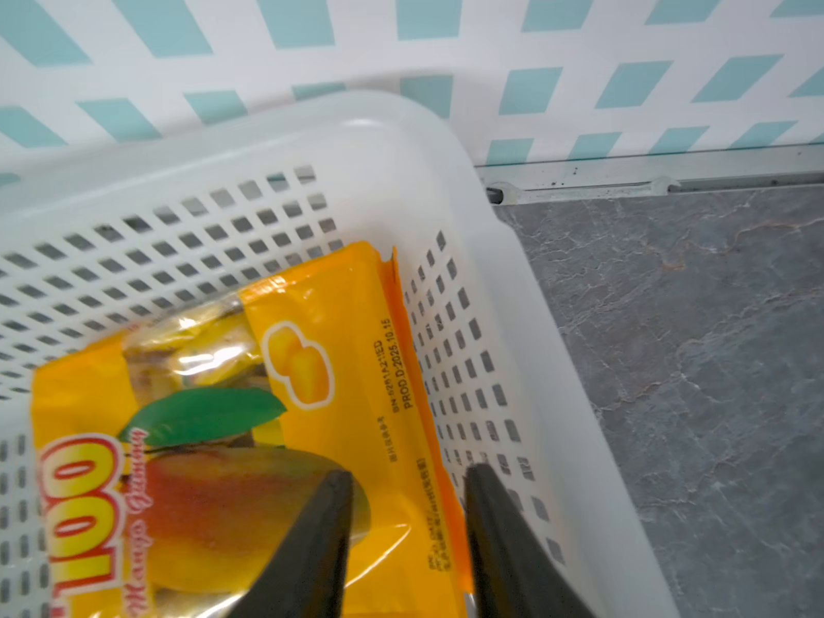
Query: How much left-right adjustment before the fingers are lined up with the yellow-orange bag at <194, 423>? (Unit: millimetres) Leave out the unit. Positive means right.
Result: -81
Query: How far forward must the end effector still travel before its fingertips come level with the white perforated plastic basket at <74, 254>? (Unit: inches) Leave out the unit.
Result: 2.7
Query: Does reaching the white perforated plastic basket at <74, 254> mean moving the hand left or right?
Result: left
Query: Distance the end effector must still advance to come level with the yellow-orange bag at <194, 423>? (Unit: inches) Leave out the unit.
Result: 1.3
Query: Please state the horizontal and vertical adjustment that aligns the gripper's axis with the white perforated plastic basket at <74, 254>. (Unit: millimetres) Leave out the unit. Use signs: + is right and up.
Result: [-136, 41]
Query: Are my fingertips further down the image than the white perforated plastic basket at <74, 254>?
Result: yes
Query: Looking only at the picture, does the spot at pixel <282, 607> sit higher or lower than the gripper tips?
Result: lower
